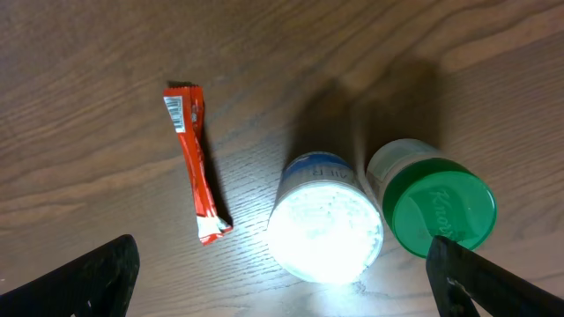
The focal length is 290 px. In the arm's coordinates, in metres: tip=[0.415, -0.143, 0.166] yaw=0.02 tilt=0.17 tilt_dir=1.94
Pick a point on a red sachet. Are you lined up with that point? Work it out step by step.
Red sachet: at (182, 97)
Spot straight below the gripper: (291, 145)
Offset right in the image ≈ -0.095 m
Offset up in the image ≈ 0.043 m
Image right, in the arm's axes = (cos(yaw), sin(yaw)) = (cos(0.02), sin(0.02)) = (1.000, 0.020)
Image up, in the arm's axes = (-sin(yaw), cos(yaw)) = (-0.020, 1.000)
Move = offset right · image right + offset up · image up = -0.095 · (1.000, 0.020) + 0.043 · (-0.020, 1.000) = (-0.096, 0.041) m
New position = tip + move = (0.415, -0.143) + (-0.096, 0.041) = (0.319, -0.102) m
Length of the move = √((-0.096)² + 0.041²) = 0.104 m
Lined up (within 0.02 m)? 0.104 ≥ 0.02, so no
